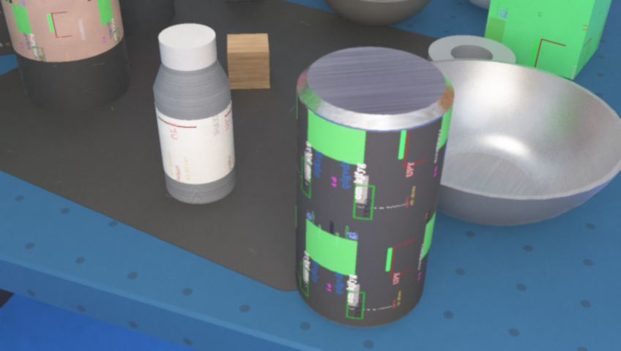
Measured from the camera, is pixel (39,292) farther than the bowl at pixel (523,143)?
No
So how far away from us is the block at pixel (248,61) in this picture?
51.3 centimeters, roughly.
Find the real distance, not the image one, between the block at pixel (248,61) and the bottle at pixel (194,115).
Straight line: 14.3 centimeters.
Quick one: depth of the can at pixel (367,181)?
That's 28.5 centimeters.
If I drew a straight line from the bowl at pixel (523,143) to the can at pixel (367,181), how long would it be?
~20.8 centimeters
